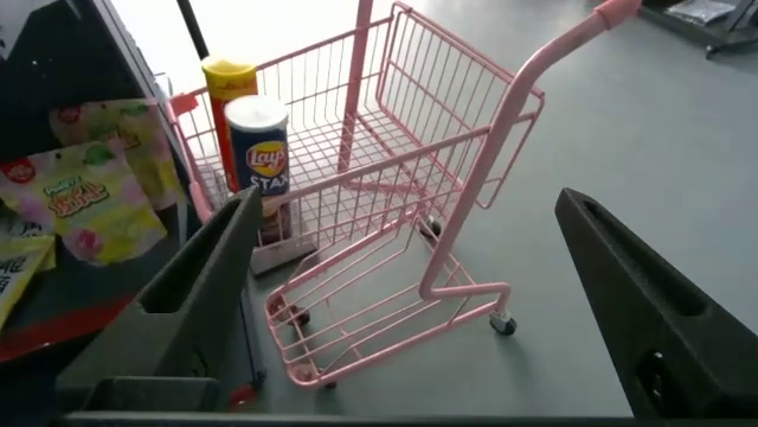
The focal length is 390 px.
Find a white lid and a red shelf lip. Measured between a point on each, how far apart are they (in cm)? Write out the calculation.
White lid: pixel (256, 113), depth: about 43.0 cm
Red shelf lip: pixel (77, 324), depth: about 62.5 cm
Difference across the image: about 45.3 cm
Depth difference = 62.5 - 43.0 = 19.5 cm
Total distance = sqrt(difference across the image^2 + depth difference^2) = sqrt(45.3^2 + 19.5^2) = 49.3 cm
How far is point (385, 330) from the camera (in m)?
1.131
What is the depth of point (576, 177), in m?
1.573
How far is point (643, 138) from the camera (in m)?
1.735
